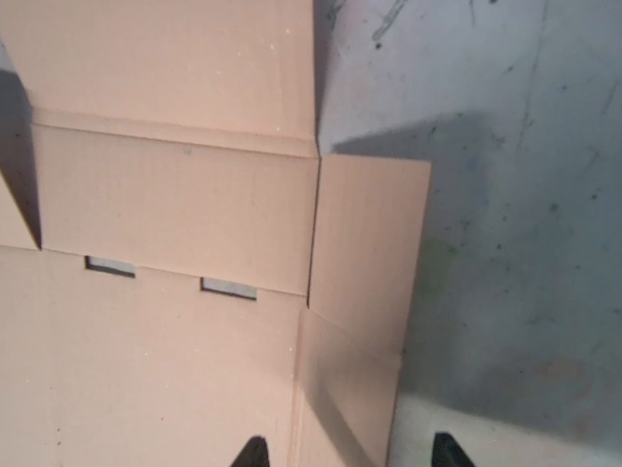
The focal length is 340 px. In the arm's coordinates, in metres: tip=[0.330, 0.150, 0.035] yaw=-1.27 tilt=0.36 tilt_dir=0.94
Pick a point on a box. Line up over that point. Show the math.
Box: at (79, 354)
Spot straight below the gripper: (345, 440)
Offset right in the picture ≈ -0.107 m
Offset up in the picture ≈ 0.008 m
Picture right, in the arm's axes = (cos(yaw), sin(yaw)) = (cos(-1.27), sin(-1.27)) = (0.296, -0.955)
Picture up, in the arm's axes = (-sin(yaw), cos(yaw)) = (0.955, 0.296)
Move = offset right * picture right + offset up * picture up = -0.107 * (0.296, -0.955) + 0.008 * (0.955, 0.296) = (-0.024, 0.105) m
New position = tip + move = (0.330, 0.150) + (-0.024, 0.105) = (0.306, 0.255) m
Distance to move = sqrt((-0.024)^2 + 0.105^2) = 0.108 m
Already lined up (within 0.02 m)? 0.108 >= 0.02, so no
